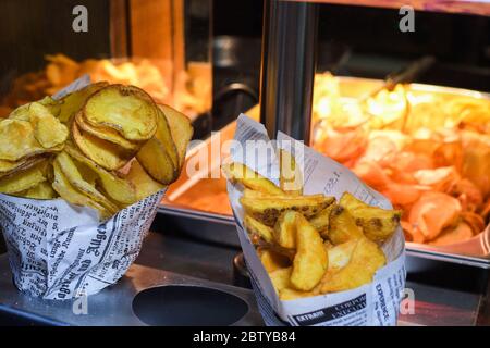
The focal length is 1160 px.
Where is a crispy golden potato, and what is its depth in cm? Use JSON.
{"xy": [282, 204], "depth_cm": 89.9}
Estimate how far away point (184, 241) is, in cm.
116.4
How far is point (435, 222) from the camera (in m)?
1.168
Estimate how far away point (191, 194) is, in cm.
126.3
